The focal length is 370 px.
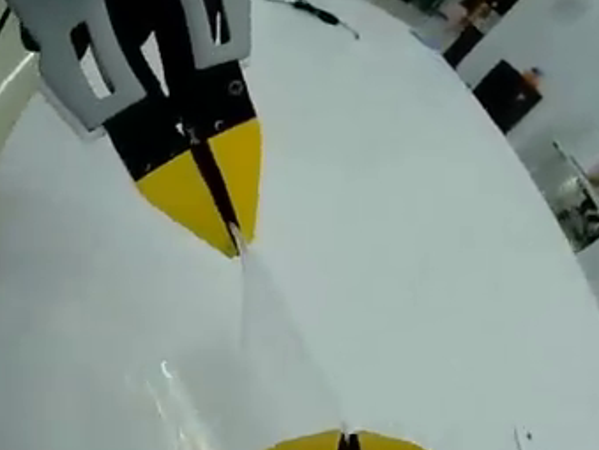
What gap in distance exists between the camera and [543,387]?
42.6 cm

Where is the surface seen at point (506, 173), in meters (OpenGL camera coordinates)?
(0.534, 0.143, -0.864)

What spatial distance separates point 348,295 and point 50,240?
28.5 centimetres

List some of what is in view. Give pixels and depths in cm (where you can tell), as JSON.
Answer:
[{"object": "bag", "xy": [265, 346]}, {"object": "counter", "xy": [451, 293], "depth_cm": 45.2}]

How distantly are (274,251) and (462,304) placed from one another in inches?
10.43

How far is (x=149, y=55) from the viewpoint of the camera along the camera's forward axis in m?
0.46

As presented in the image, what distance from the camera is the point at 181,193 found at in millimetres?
124

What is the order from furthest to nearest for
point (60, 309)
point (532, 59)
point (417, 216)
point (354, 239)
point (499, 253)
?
1. point (532, 59)
2. point (499, 253)
3. point (417, 216)
4. point (354, 239)
5. point (60, 309)

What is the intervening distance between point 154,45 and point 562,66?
95.95 inches

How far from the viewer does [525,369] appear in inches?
16.94

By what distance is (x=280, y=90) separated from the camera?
0.56m

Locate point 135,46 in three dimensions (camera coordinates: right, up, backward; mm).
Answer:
(-57, 60, -108)

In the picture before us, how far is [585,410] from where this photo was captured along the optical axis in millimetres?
443

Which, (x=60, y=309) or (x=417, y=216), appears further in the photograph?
(x=417, y=216)

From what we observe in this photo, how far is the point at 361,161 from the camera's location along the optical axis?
53.9 centimetres

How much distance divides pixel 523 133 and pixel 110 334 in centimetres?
254.4

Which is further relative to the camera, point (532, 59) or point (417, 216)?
point (532, 59)

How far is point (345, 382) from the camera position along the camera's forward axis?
0.31 m
